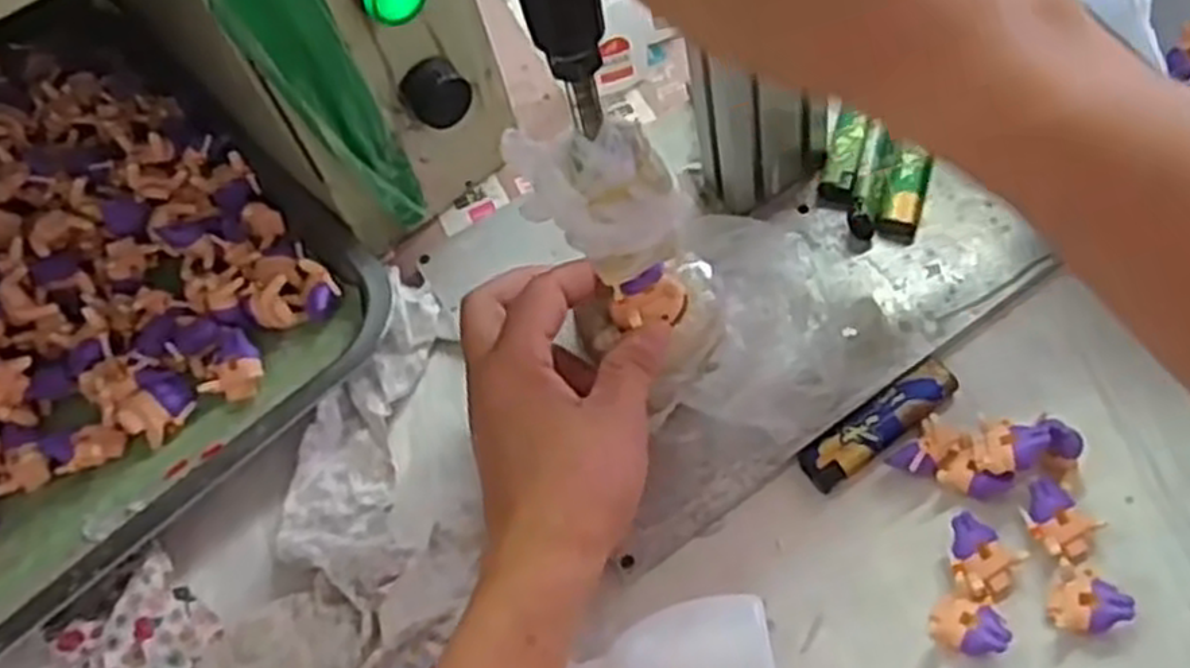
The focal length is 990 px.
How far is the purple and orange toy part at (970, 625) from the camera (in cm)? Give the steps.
Edge pixels: (929, 631), (1010, 631)
Actual span ≈ 3.2 cm
Apparent span = 1010 - 929 = 81 px
Distance = focal length × actual span / apparent span = 990 × 3.2 / 81 = 39.1 cm
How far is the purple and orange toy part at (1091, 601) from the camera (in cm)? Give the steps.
Edge pixels: (1046, 603), (1135, 603)
Actual span ≈ 3.5 cm
Apparent span = 1135 - 1046 = 89 px
Distance = focal length × actual span / apparent span = 990 × 3.5 / 89 = 38.9 cm
